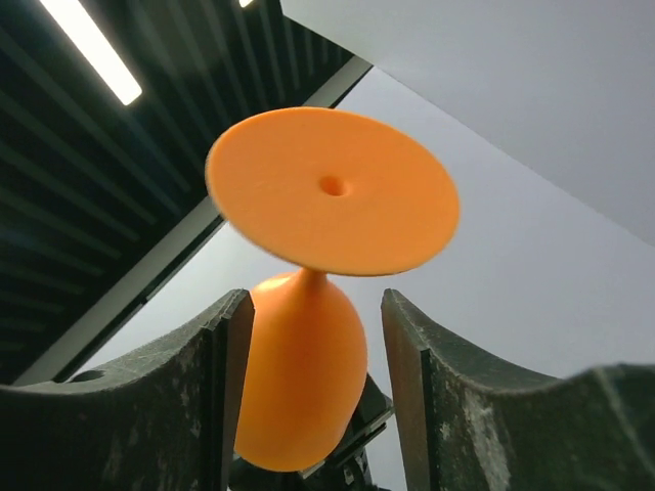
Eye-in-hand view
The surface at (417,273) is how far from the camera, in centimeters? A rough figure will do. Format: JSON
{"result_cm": 79}
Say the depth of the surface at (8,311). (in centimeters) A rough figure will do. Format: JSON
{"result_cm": 218}
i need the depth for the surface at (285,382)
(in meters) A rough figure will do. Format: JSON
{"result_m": 0.16}
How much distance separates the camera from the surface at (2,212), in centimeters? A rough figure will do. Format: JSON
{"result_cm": 180}
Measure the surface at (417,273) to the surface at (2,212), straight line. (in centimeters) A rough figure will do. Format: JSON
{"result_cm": 196}
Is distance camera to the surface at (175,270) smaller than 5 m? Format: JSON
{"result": true}
